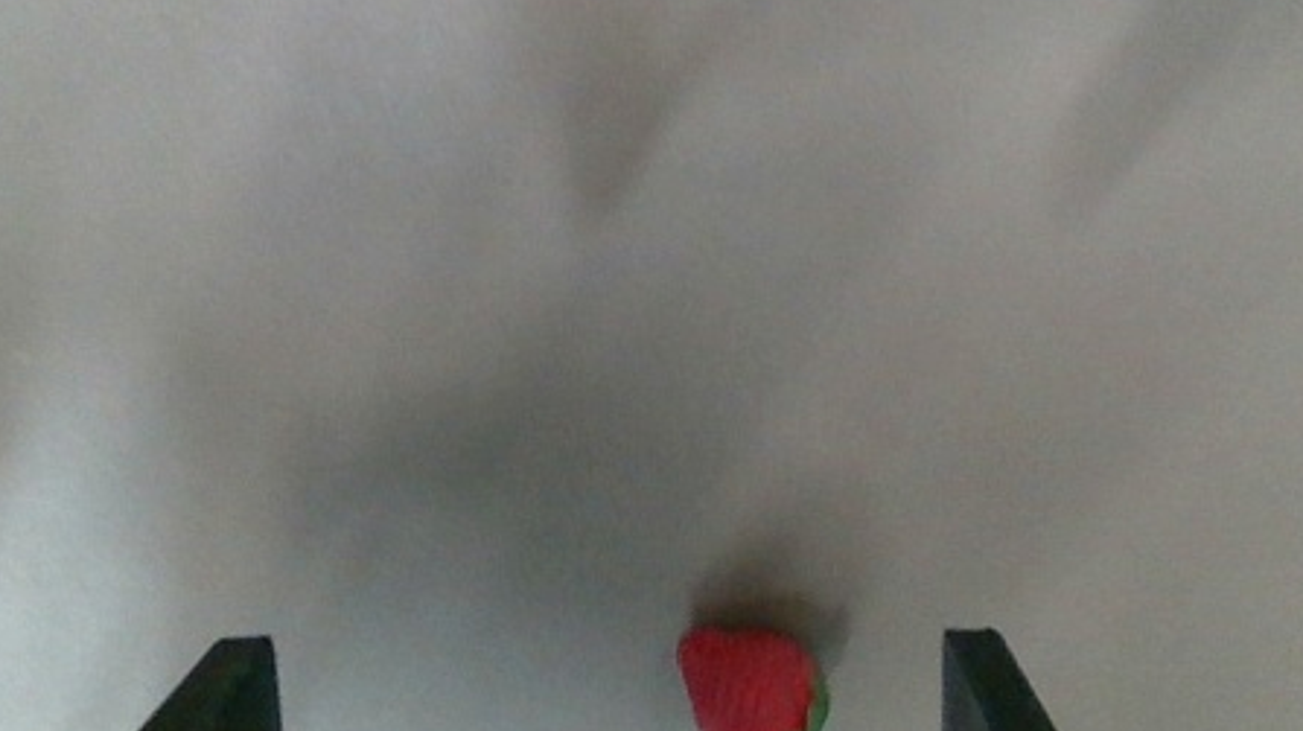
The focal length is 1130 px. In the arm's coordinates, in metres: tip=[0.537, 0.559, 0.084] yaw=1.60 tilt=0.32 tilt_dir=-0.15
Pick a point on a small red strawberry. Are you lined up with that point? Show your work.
Small red strawberry: at (753, 682)
Going straight down, the gripper lands at: (654, 349)
Gap right in the image ≈ 0.023 m
Gap up in the image ≈ -0.075 m
Image right, in the arm's axes = (cos(yaw), sin(yaw)) = (cos(1.60), sin(1.60)) = (-0.029, 1.000)
Image up, in the arm's axes = (-sin(yaw), cos(yaw)) = (-1.000, -0.029)
Move = gap right × image right + gap up × image up = 0.023 × (-0.029, 1.000) + (-0.075) × (-1.000, -0.029) = (0.074, 0.025) m
New position = tip + move = (0.537, 0.559) + (0.074, 0.025) = (0.611, 0.584) m
Distance to move = √(0.074² + 0.025²) = 0.078 m
Lined up (within 0.02 m)? 0.078 ≥ 0.02, so no
